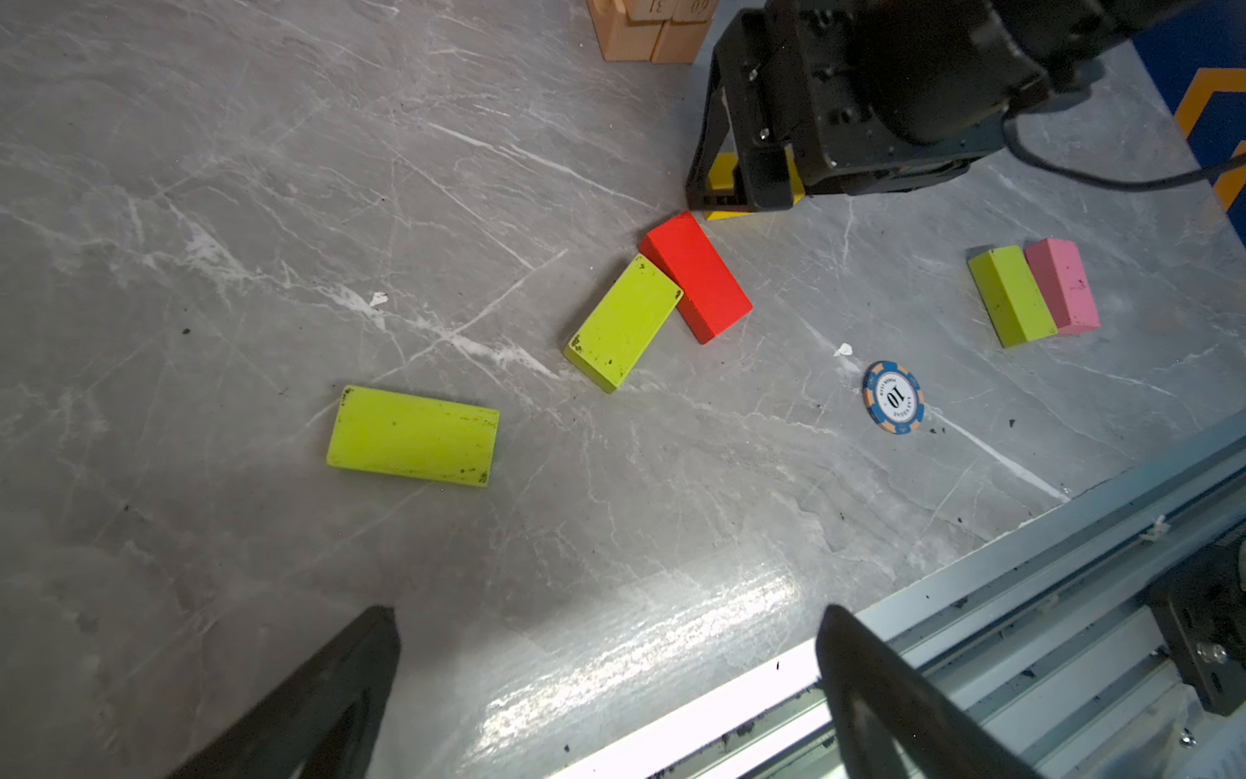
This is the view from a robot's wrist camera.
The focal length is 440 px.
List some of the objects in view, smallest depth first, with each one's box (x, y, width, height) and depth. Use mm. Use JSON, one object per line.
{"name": "lime green block", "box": [326, 386, 174, 101], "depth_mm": 170}
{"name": "lime green block", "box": [564, 254, 119, 139], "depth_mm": 204}
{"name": "red block", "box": [640, 212, 113, 132], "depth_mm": 222}
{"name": "brown cardboard box", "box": [587, 0, 76, 61], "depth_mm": 246}
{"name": "blue poker chip", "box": [863, 361, 62, 73], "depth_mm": 252}
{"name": "brown cardboard box", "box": [651, 21, 60, 43], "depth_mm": 256}
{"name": "lime green block", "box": [969, 246, 88, 101], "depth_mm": 277}
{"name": "pink block", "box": [1025, 239, 76, 97], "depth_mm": 295}

